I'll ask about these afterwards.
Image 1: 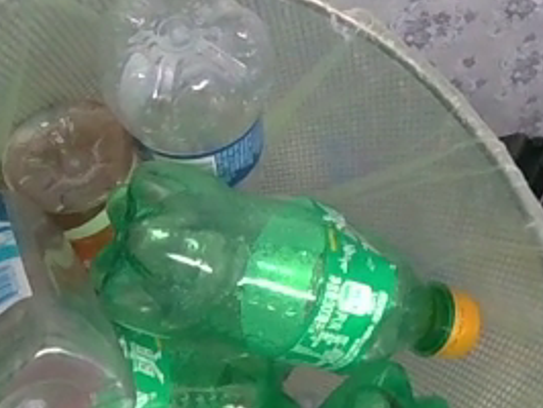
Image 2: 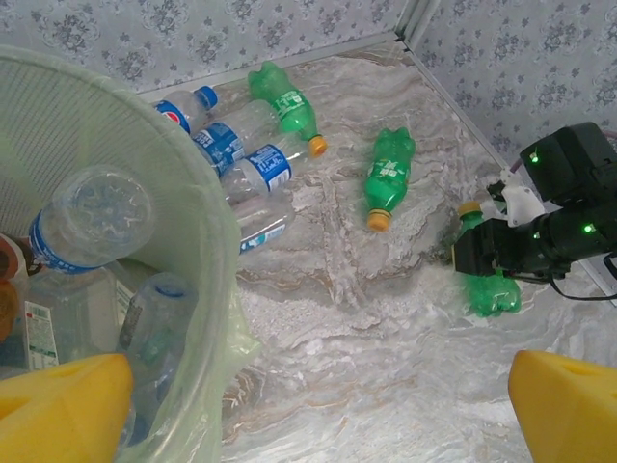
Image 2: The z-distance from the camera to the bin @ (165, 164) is 8.7 inches.
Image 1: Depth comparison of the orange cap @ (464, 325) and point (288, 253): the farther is the orange cap @ (464, 325).
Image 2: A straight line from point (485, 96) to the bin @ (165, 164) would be 26.9 inches long.
